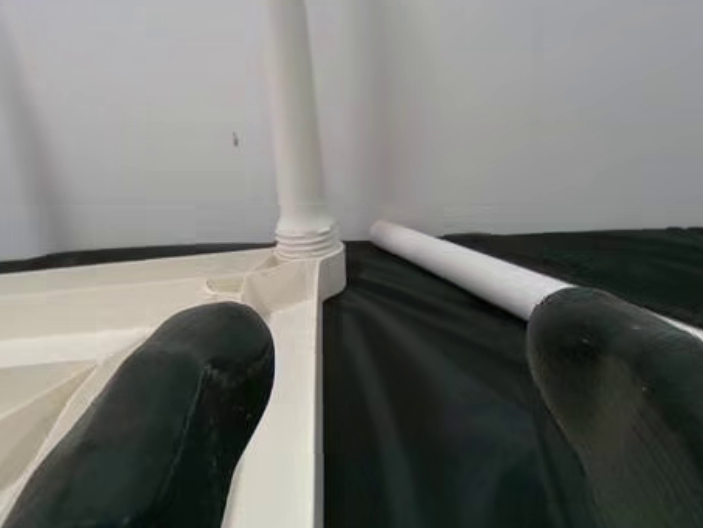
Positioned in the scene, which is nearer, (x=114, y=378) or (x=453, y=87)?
(x=114, y=378)

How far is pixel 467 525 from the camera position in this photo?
0.232 metres

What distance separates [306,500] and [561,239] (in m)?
0.380

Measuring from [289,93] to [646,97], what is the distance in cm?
29.8

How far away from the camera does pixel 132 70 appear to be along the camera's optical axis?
569 millimetres

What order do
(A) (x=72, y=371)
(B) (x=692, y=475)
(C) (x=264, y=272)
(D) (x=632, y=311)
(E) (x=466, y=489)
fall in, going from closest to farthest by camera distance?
(B) (x=692, y=475) < (D) (x=632, y=311) < (E) (x=466, y=489) < (A) (x=72, y=371) < (C) (x=264, y=272)

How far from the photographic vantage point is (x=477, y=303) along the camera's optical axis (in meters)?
0.438

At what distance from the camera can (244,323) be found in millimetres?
92

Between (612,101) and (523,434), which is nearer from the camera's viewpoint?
(523,434)

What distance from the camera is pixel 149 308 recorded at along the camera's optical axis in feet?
1.483

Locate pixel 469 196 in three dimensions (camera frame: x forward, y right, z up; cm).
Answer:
(56.6, 10.6, 6.0)

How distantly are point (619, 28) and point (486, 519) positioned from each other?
0.427 m

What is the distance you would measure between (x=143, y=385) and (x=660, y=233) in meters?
0.560

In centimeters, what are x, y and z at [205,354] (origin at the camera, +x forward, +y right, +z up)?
(7.8, -1.8, -1.1)

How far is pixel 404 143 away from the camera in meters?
0.559

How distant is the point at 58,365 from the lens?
36.0 centimetres

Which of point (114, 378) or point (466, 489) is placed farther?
point (466, 489)

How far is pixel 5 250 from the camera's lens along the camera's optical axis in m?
0.639

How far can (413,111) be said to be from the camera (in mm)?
549

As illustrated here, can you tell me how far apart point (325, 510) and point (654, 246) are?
39.0 centimetres

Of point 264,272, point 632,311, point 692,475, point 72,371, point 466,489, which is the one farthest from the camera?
point 264,272

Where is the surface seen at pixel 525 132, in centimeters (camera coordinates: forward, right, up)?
(54.2, 15.0, 11.3)

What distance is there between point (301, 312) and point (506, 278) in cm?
14.0
